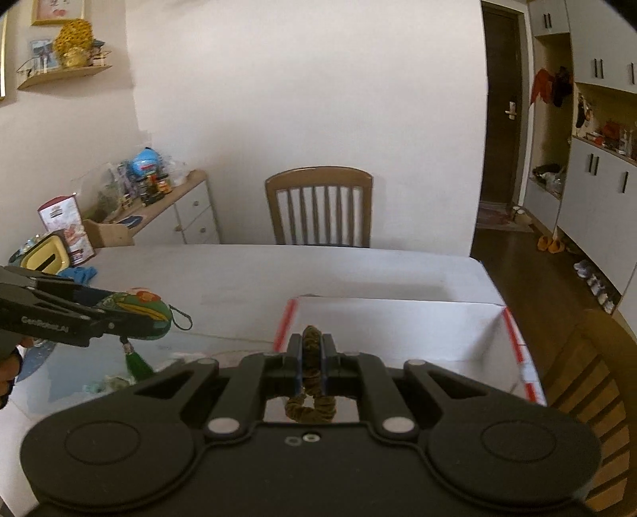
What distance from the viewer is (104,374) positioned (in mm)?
410

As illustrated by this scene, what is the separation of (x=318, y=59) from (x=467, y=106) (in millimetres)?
650

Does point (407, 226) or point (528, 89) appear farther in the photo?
point (528, 89)

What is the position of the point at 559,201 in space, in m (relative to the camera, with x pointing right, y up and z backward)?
(2.101, 0.611, -1.813)

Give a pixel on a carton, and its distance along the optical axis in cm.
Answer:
(66, 227), 69.3 cm

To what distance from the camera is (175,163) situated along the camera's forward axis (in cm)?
123.0

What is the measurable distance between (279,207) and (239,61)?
2.281 feet

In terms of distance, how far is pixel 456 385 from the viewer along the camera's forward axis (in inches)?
2.91

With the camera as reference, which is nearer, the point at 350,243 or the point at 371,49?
the point at 371,49

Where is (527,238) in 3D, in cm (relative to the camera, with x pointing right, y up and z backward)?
(191.0, 30.7, -212.2)

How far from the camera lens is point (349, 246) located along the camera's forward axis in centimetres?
136.1

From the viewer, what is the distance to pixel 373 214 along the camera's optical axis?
1342mm

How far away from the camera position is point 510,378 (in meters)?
0.274

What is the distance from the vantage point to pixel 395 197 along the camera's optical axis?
128.2cm

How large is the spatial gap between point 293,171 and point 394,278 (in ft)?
2.590

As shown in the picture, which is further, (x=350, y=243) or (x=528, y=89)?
(x=528, y=89)

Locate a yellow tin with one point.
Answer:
[42, 259]

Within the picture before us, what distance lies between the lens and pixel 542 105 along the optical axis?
1835 mm

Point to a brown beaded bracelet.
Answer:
(311,346)

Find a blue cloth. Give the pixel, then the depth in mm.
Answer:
(80, 273), 652 mm

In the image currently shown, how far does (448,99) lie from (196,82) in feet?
3.628
